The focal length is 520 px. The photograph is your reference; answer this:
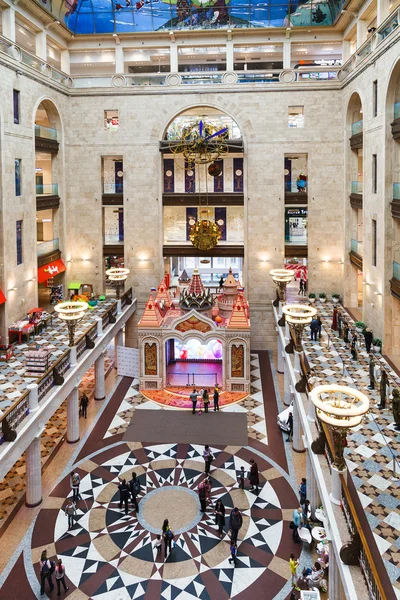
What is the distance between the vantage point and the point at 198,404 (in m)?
23.5

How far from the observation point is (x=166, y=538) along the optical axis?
45.6ft

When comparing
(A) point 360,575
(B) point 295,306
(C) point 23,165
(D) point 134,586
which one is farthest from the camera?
(C) point 23,165

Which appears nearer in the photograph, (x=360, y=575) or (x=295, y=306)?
(x=360, y=575)

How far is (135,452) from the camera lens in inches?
760

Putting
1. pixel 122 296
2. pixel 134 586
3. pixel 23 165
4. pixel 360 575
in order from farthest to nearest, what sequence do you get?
1. pixel 122 296
2. pixel 23 165
3. pixel 134 586
4. pixel 360 575

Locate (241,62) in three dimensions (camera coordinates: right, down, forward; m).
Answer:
(2.69, -15.38, 33.94)

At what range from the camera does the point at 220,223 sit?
3341 centimetres

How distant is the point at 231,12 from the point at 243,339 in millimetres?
18489

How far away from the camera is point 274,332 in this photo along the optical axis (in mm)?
30891

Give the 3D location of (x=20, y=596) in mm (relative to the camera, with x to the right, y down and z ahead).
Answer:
(-4275, 7062, 12484)

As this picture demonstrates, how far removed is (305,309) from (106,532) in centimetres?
955

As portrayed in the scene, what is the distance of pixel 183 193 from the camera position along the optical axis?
101 feet

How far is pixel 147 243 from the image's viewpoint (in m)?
31.0

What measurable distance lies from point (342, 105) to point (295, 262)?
12.0 m

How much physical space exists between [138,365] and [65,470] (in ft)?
27.9

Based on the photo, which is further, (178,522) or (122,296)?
(122,296)

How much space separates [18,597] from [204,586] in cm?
444

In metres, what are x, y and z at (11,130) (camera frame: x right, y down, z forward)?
(-8.04, -7.23, 22.34)

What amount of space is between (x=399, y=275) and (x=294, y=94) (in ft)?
47.8

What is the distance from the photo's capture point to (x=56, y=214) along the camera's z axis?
29797 mm

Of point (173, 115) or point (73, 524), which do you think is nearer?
point (73, 524)

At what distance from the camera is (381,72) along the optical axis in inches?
807
